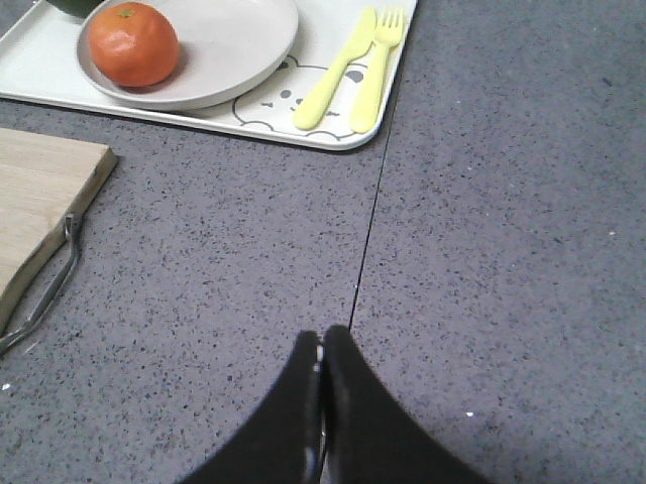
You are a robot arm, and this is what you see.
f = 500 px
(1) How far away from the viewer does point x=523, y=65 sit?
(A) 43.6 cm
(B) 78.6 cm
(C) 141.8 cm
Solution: A
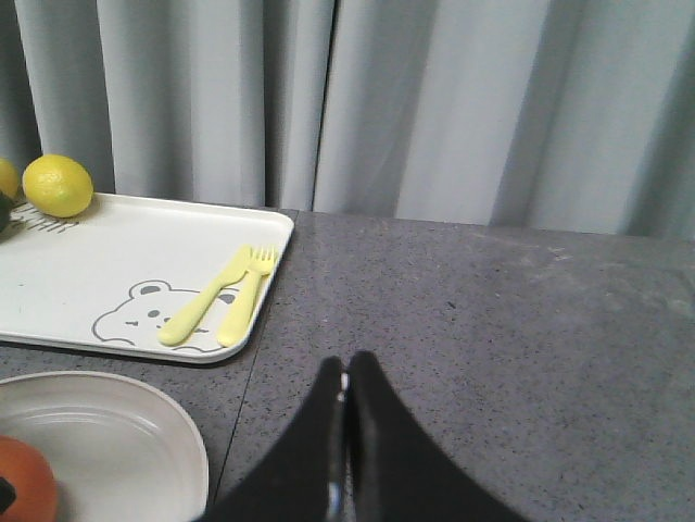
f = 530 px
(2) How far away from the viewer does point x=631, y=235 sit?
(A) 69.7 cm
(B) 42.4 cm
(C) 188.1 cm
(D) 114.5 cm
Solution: A
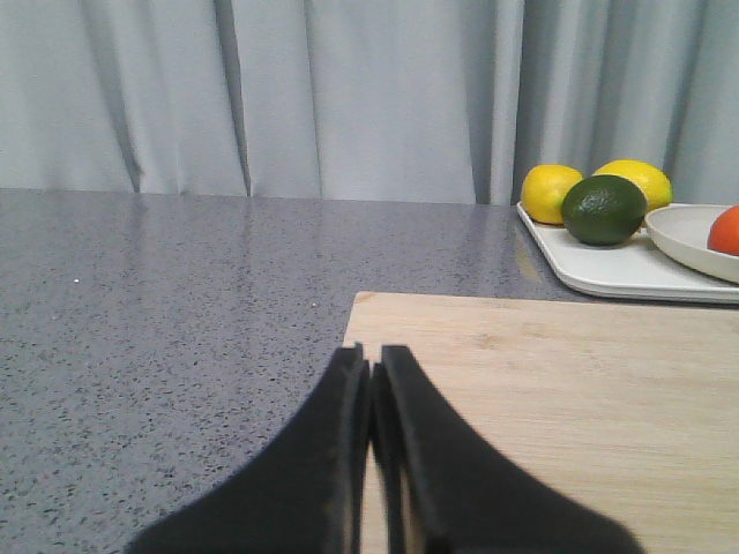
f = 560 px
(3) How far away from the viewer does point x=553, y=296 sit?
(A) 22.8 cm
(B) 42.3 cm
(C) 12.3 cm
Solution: B
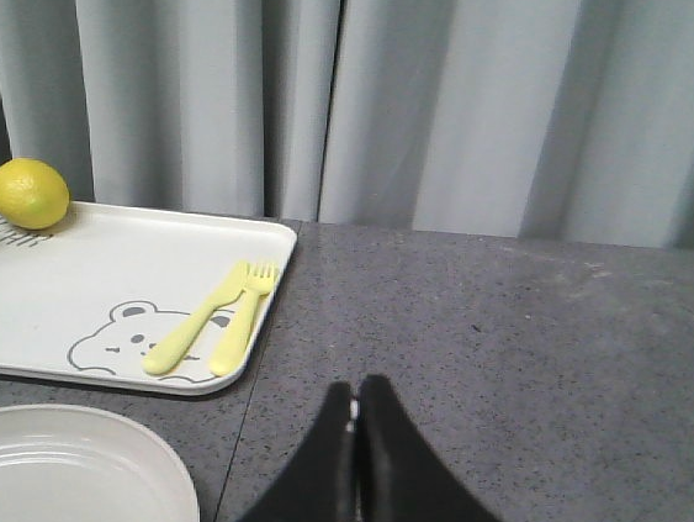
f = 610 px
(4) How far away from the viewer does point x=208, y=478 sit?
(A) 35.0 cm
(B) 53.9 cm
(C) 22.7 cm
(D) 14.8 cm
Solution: A
